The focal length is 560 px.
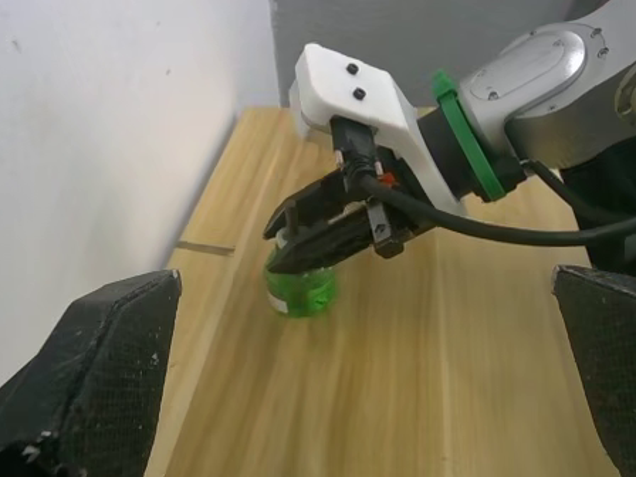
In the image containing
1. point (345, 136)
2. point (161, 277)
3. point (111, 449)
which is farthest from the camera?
point (345, 136)

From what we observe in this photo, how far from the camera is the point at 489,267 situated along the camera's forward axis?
364mm

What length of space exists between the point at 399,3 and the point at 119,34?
439 millimetres

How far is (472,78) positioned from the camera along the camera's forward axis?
27.7 cm

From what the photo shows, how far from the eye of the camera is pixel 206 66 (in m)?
0.49

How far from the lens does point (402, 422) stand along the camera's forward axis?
0.28 meters

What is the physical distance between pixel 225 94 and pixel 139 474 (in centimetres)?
48.9

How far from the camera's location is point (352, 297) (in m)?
0.35

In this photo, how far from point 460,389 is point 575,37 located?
180 mm

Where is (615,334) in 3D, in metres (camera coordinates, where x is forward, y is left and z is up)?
(0.083, -0.045, -0.014)

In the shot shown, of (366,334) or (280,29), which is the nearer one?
(366,334)

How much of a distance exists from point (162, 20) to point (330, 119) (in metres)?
0.22

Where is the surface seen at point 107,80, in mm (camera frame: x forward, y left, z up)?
(329, 123, 93)

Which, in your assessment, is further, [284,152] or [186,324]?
[284,152]

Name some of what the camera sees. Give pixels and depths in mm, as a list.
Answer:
- bottle (300,294): 333 mm

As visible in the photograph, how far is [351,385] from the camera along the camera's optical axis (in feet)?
0.98

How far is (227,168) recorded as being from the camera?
0.49 meters

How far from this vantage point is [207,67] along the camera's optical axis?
1.610 ft
